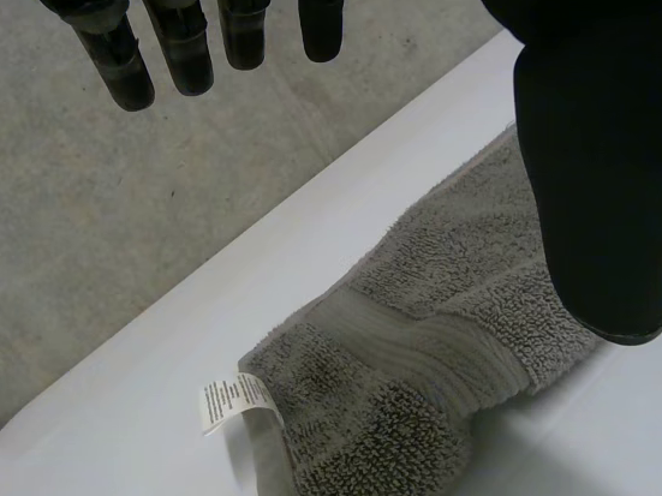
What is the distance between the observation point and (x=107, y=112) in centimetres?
58.1

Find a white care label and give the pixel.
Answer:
[234,400]

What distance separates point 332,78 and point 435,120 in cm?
18.3

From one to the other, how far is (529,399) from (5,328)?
0.616 meters

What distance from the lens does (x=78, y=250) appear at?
595mm

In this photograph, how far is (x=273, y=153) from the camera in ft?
2.196

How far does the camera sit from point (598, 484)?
0.152 metres

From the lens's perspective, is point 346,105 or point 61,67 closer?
point 61,67

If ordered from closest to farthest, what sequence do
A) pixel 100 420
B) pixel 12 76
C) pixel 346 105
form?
pixel 100 420 < pixel 12 76 < pixel 346 105

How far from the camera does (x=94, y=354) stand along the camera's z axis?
60.1 cm

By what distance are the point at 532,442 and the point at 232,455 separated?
168 millimetres

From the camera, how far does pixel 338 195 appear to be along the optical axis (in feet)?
1.835

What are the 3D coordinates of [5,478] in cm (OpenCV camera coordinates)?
(-30.2, 21.4, 44.4)

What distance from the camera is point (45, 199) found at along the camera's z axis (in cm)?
57.1

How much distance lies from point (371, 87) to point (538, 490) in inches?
25.20

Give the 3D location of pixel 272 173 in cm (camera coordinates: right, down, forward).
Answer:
(-8.4, -10.7, 67.4)

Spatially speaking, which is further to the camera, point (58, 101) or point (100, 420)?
point (58, 101)

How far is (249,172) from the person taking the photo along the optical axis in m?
0.661
